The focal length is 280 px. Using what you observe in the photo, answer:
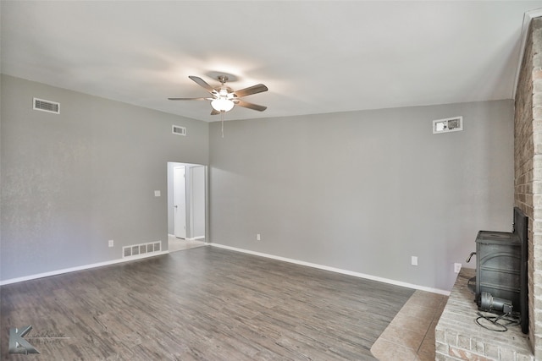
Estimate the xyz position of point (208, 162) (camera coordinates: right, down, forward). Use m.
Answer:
(-1.46, -0.42, 6.56)

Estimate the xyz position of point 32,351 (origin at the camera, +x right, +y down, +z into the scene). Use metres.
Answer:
(-2.03, 1.46, 2.38)

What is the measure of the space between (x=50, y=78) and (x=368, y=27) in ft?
13.5

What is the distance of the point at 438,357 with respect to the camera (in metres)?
2.18

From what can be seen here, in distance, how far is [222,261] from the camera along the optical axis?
517cm

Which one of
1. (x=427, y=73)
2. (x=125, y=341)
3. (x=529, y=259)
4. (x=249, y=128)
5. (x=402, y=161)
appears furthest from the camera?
(x=249, y=128)

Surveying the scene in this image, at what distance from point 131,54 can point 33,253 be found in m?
3.30

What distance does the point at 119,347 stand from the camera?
8.09 ft

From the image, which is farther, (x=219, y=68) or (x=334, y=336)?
(x=219, y=68)

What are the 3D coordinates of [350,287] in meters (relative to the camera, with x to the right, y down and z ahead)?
(1.12, 1.52, 3.96)

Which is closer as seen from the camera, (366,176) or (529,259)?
(529,259)

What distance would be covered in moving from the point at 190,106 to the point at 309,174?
8.06 ft

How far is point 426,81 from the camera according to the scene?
3193mm

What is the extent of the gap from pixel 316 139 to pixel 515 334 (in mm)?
3587

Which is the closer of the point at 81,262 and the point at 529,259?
the point at 529,259

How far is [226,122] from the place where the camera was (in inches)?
244

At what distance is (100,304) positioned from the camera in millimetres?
3277

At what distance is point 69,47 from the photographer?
281 cm

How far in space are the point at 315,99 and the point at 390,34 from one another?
1847 mm

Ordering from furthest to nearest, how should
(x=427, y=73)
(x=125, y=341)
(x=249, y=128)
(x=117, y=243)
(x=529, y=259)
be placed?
1. (x=249, y=128)
2. (x=117, y=243)
3. (x=427, y=73)
4. (x=125, y=341)
5. (x=529, y=259)

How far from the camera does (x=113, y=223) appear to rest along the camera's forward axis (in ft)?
16.1

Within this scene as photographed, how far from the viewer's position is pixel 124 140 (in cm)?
507

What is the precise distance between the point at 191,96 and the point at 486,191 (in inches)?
169
